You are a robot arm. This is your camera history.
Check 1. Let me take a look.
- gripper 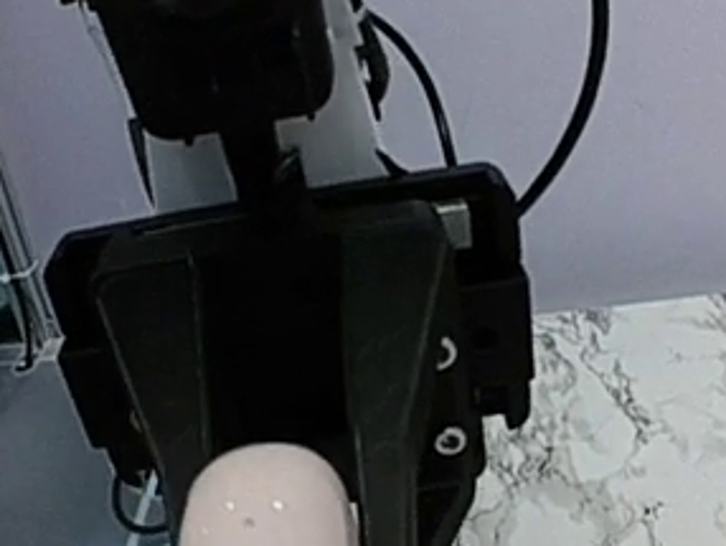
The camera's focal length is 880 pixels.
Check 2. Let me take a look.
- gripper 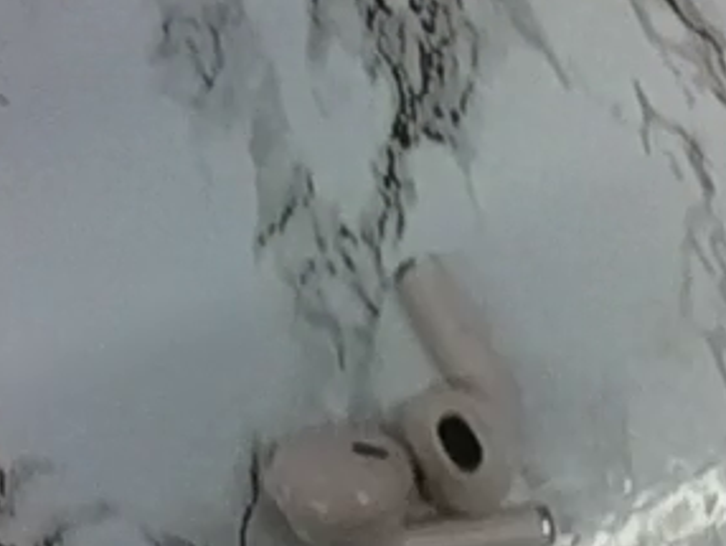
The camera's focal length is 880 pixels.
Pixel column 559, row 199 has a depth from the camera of twelve centimetres.
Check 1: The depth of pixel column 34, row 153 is seventy-six centimetres.
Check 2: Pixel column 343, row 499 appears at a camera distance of ten centimetres.
